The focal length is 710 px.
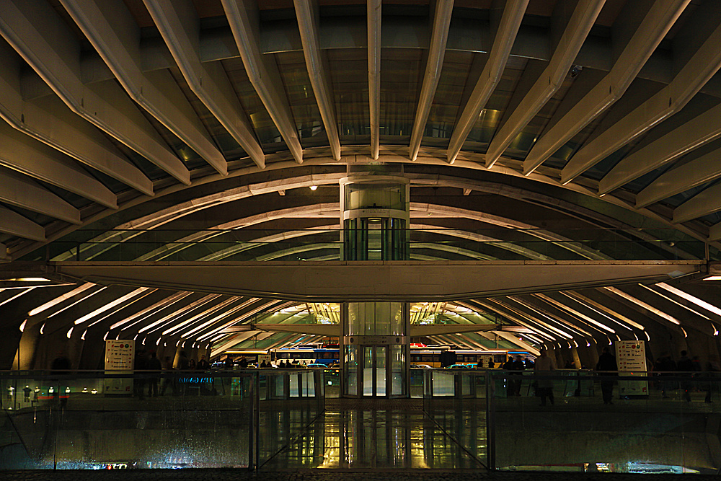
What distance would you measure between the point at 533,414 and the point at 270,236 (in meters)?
14.9

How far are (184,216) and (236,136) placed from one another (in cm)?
1622

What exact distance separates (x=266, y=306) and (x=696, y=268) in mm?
30230

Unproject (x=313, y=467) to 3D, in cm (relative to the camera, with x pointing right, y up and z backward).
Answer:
(-49, -241, -750)

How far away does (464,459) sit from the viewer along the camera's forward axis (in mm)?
8133

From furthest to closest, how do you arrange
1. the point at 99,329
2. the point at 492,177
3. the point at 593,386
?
the point at 99,329 → the point at 492,177 → the point at 593,386

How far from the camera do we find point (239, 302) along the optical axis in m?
42.1

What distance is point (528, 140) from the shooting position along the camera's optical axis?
1883 centimetres

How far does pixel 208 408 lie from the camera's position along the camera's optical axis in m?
7.39

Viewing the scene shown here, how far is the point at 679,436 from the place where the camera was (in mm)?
7242

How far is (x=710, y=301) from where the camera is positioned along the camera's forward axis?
27.3 metres

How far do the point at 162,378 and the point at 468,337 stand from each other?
62779 millimetres

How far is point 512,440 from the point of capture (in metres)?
7.34

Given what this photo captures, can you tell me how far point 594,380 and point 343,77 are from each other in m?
9.13

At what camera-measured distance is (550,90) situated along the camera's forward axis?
12320mm

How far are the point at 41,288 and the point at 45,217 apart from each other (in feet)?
24.5

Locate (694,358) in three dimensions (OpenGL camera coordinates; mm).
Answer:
(12592, -4428, -26641)

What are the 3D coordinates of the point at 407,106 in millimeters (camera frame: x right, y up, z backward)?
(1094, 3153, -16625)

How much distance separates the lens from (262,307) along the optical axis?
45.8m

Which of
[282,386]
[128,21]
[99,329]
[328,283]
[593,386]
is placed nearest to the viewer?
[593,386]

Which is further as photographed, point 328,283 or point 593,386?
point 328,283

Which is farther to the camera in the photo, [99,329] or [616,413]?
[99,329]

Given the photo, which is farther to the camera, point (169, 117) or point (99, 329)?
point (99, 329)
